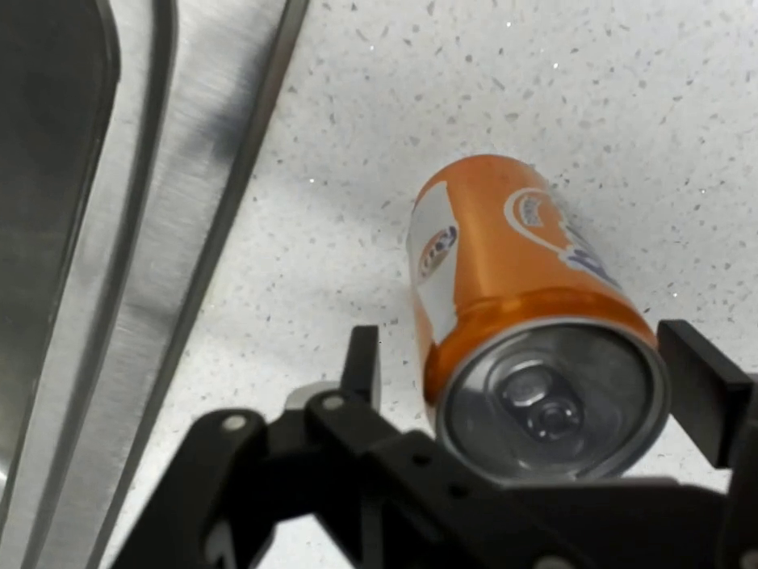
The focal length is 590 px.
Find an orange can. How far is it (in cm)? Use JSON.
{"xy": [537, 342], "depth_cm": 13.7}
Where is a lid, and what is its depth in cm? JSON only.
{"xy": [554, 406], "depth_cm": 14.3}
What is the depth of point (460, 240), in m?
0.162
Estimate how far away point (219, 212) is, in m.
0.215
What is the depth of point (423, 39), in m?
0.189
